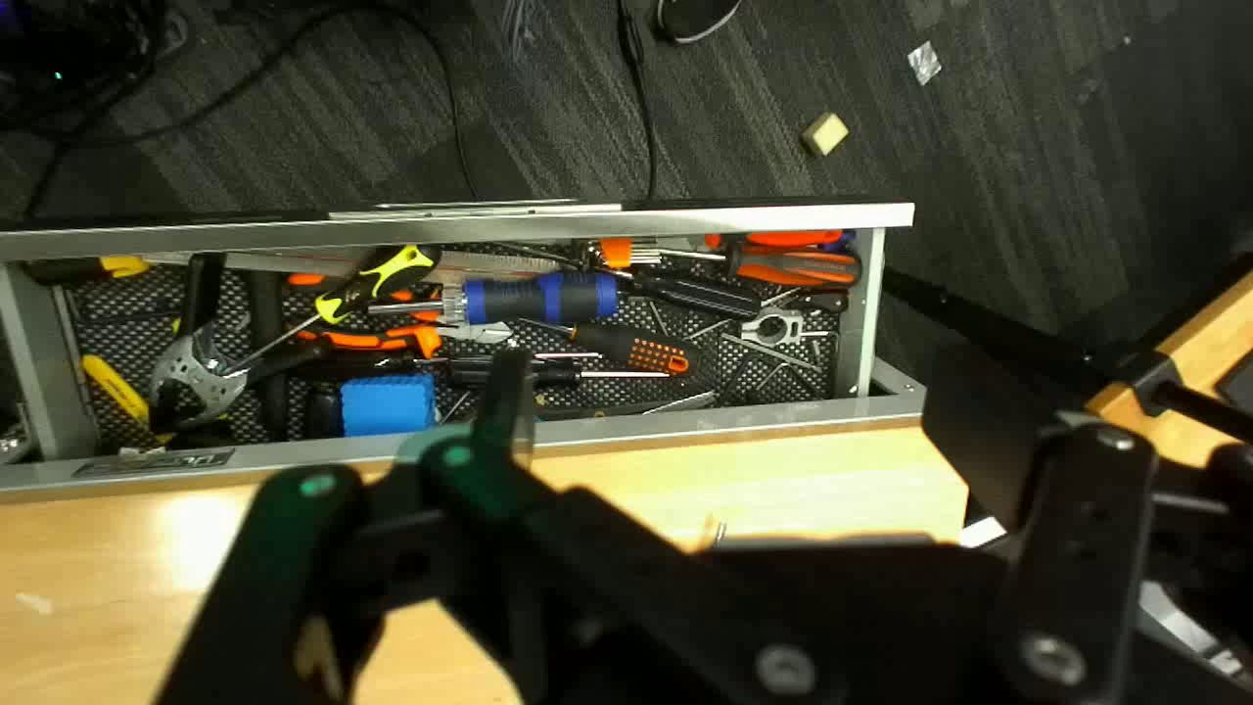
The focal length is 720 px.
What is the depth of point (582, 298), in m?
0.579
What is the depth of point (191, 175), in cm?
134.1
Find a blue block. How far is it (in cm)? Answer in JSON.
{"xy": [389, 404], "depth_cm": 57.1}
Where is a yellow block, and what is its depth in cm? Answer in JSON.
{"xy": [825, 134], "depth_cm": 157.3}
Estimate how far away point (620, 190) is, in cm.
146.5
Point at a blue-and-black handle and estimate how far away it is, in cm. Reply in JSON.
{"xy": [542, 297], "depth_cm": 57.4}
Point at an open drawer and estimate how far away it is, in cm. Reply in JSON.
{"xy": [265, 231], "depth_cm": 50.8}
